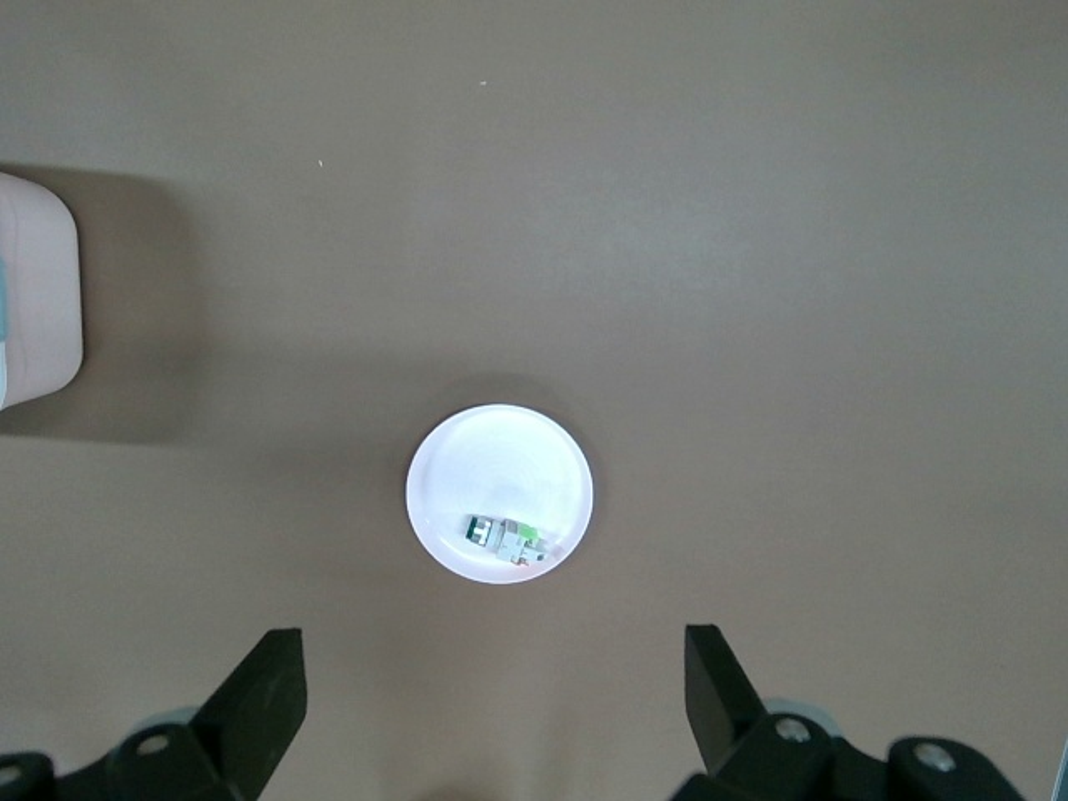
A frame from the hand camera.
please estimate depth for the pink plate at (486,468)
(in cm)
65 cm.
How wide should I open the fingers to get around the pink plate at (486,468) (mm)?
185 mm.
